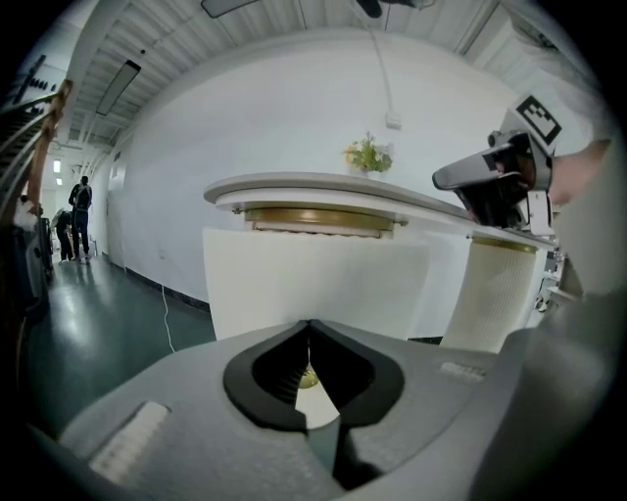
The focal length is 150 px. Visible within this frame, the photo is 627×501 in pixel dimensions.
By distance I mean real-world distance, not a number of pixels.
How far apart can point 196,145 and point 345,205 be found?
1.378 m

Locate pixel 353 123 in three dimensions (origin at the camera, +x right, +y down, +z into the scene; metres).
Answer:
(0.231, -0.700, 0.671)

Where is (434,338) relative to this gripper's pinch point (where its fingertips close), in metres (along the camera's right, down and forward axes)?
(0.824, 0.558, 0.636)

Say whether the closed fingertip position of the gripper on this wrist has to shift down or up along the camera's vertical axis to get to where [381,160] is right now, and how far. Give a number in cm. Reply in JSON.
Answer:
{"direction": "up", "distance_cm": 40.8}

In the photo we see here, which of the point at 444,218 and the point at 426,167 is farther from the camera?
the point at 426,167

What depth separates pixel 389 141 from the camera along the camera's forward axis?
0.653 m

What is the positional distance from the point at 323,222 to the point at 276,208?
0.262 feet

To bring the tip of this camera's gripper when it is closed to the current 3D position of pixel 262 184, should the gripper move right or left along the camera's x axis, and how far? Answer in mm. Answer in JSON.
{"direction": "left", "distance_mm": 63}

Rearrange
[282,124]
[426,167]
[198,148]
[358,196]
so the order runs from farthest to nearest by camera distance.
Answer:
[198,148] > [282,124] > [426,167] > [358,196]

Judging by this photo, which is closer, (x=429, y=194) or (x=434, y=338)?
(x=429, y=194)

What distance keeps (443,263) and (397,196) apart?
876 millimetres

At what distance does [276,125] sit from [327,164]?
42.3 cm

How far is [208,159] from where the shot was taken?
2.732 ft

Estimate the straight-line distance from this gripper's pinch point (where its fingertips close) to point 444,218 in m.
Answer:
0.229

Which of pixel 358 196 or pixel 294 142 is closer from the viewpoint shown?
pixel 358 196

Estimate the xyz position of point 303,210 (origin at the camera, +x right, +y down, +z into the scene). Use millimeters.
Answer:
(-13, -57, 222)

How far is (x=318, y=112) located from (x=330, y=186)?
36.16 inches

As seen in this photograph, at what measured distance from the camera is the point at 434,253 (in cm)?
70.1

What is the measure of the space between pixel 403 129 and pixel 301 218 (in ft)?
3.020

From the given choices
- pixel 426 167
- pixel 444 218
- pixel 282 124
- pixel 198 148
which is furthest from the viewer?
pixel 198 148

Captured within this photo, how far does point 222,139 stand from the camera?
800 mm

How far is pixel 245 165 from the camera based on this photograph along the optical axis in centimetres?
79.4

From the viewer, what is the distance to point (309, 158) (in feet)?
2.400

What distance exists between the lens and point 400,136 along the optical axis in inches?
25.12

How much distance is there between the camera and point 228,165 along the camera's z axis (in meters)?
0.812

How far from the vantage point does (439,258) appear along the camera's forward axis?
2.291 ft

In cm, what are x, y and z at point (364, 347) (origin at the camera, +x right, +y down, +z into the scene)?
(2.7, 5.2, 6.6)
